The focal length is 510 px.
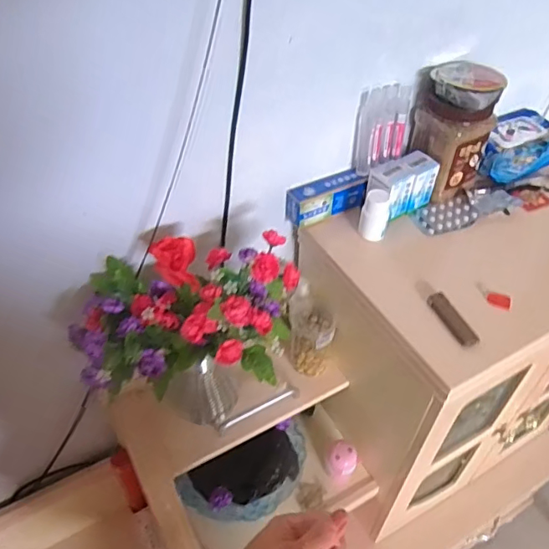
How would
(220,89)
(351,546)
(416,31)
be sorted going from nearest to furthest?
(220,89), (416,31), (351,546)

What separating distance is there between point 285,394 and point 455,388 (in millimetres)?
276

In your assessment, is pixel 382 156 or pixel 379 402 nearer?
pixel 382 156

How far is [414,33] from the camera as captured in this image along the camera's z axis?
659 millimetres

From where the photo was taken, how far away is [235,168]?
64.3 cm

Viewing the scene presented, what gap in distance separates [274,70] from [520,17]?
398mm

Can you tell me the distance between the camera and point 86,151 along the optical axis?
2.448 feet

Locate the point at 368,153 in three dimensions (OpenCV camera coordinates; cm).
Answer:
(13.1, -16.8, 70.9)

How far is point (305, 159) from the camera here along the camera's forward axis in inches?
27.66

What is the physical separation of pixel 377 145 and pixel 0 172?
49.6cm

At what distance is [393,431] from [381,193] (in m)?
0.411

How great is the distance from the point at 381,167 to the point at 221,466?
52.1cm

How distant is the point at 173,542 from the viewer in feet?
2.404

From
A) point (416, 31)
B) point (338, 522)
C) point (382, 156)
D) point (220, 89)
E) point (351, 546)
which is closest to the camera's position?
point (338, 522)

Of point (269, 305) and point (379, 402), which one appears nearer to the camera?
point (269, 305)

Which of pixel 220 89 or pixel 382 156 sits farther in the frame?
pixel 382 156

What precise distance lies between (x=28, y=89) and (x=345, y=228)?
1.514 ft

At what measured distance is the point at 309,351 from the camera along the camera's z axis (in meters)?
0.761

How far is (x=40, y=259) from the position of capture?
2.461ft

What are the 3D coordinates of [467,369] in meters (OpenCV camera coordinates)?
(0.221, 0.109, 0.585)

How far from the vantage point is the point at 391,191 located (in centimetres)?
68.8

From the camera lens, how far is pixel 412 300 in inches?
25.42

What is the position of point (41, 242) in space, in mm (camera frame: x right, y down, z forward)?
(-338, -47, 739)
